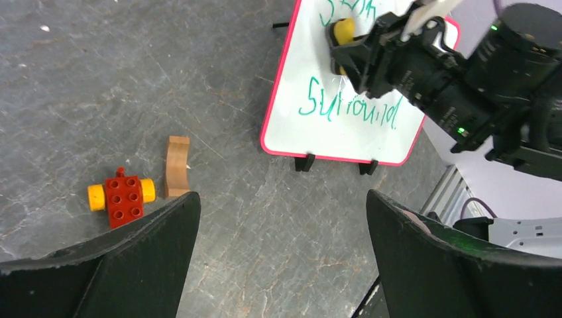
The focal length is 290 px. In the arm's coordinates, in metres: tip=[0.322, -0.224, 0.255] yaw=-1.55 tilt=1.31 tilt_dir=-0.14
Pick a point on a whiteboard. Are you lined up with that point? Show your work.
Whiteboard: pixel (325, 122)
Spot straight below the gripper: (177, 240)
Gap right in the picture ≈ 0.179 m
Gap up in the picture ≈ 0.177 m
Picture right, in the arm's axes = (cos(yaw), sin(yaw)) = (cos(-1.55), sin(-1.55)) = (0.021, -1.000)
Picture up, in the arm's axes = (-sin(yaw), cos(yaw)) = (1.000, 0.021)
Move = gap right × picture right + gap up × picture up = 0.179 × (0.021, -1.000) + 0.177 × (1.000, 0.021) = (0.181, -0.175) m
Target = tip + move = (0.322, -0.224) + (0.181, -0.175) = (0.503, -0.399) m
Distance to move = √(0.181² + (-0.175)²) = 0.252 m
Lined up (within 0.02 m)? 0.252 ≥ 0.02, so no
